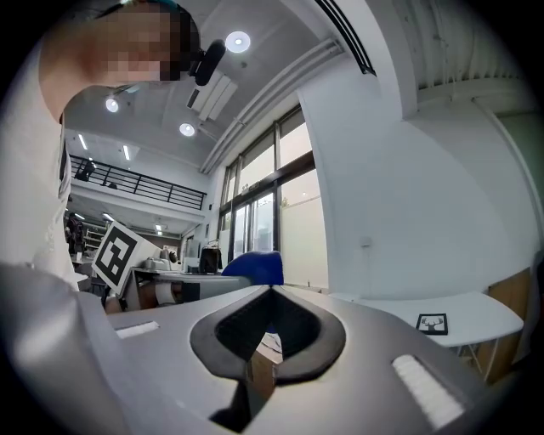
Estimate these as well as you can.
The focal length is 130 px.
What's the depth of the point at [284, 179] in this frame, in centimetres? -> about 231.3cm
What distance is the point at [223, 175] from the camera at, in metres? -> about 4.524m
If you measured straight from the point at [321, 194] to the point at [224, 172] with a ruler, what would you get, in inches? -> about 169.5in
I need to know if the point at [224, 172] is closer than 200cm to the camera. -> no
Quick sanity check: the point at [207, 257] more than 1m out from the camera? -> yes
